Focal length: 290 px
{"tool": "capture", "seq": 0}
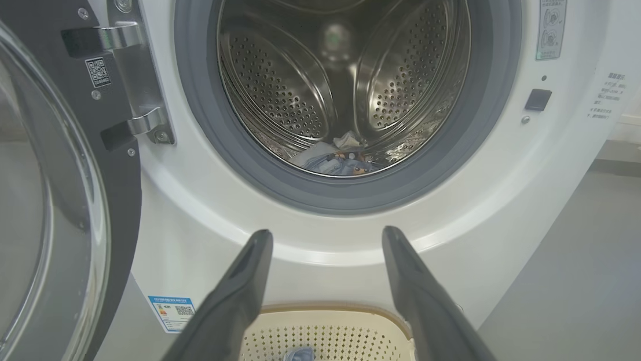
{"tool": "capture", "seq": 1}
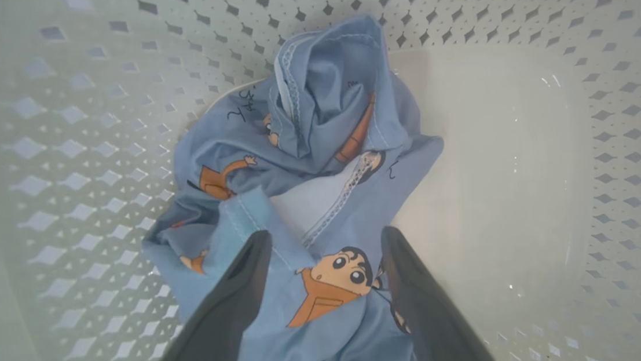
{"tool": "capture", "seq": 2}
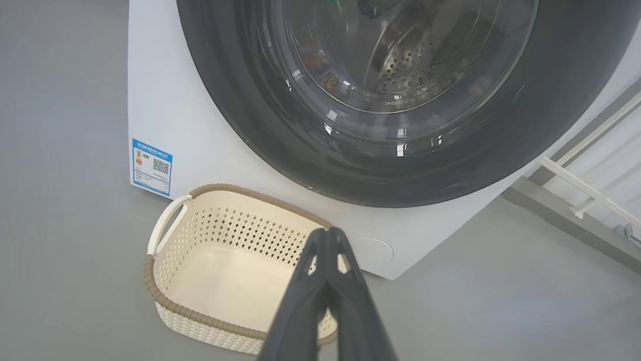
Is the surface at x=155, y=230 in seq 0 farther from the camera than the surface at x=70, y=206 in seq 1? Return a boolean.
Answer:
True
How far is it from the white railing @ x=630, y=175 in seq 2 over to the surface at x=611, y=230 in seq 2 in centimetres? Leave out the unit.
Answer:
35.9
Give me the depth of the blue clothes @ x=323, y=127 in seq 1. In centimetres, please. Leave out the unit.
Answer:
12.0
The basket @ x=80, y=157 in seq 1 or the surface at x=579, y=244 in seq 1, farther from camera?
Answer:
surface at x=579, y=244 in seq 1
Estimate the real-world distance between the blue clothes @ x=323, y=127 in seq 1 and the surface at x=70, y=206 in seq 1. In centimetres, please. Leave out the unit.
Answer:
11.0
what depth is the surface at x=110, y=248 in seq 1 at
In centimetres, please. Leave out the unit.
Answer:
13.4
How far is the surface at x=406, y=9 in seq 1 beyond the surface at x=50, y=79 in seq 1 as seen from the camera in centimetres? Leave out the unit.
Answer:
2.3
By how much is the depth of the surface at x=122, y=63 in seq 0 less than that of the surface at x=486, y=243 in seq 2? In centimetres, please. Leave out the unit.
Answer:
69.4
